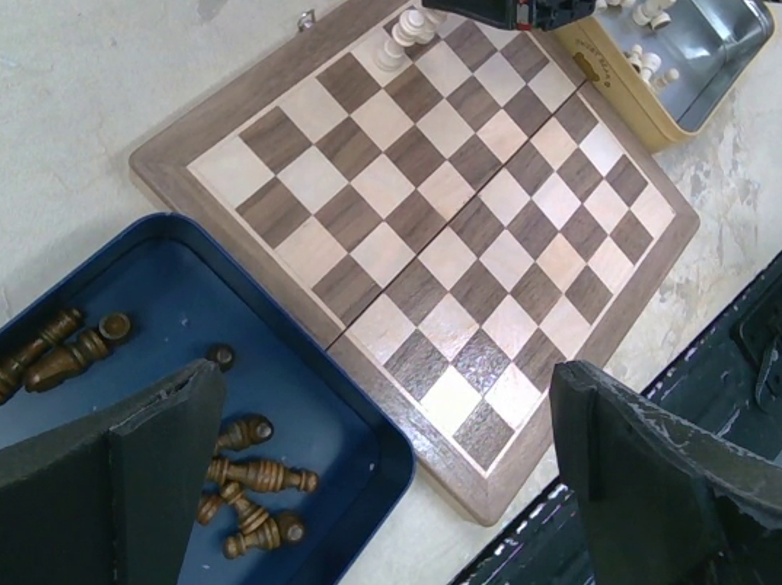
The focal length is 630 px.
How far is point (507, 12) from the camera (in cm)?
31.8
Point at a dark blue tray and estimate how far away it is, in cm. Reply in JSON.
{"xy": [162, 277], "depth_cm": 33.1}
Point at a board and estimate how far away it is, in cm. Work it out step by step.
Location: (437, 197)
Edge pixels: (284, 48), (594, 362)
Span in pixels = √((594 − 284)² + (362 − 48)²) = 441 px
Physical span ≈ 27.7 cm
Depth = focal length × physical span / span in pixels = 630 × 27.7 / 441 = 39.6 cm
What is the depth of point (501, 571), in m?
0.383
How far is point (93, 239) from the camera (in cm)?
32.6
